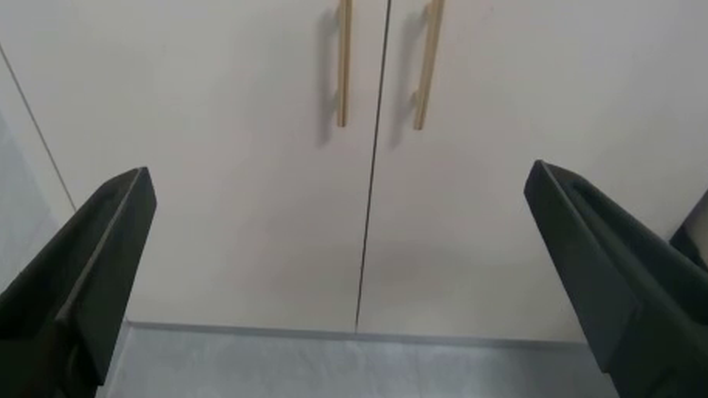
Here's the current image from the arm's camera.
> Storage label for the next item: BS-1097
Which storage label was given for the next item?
BS-1097
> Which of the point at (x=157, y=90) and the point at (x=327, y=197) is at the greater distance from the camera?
the point at (x=327, y=197)
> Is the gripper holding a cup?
No, there is nothing between the gripper's fingers.
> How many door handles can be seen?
Two
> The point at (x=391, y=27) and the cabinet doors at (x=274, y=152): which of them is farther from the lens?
the cabinet doors at (x=274, y=152)
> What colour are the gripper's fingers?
Black
